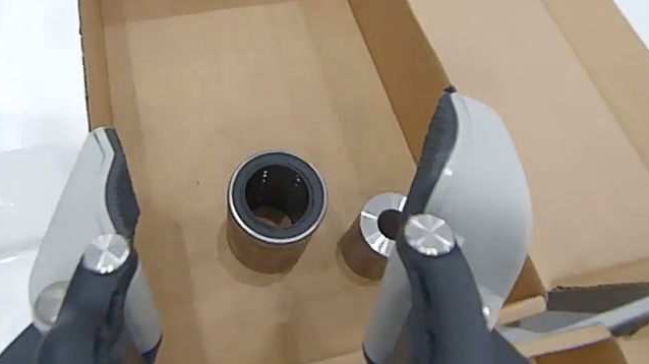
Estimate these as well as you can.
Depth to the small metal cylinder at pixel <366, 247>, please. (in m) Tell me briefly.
The depth is 0.270 m.

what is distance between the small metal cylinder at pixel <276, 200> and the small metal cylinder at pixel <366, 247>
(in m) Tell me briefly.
They're about 0.058 m apart.

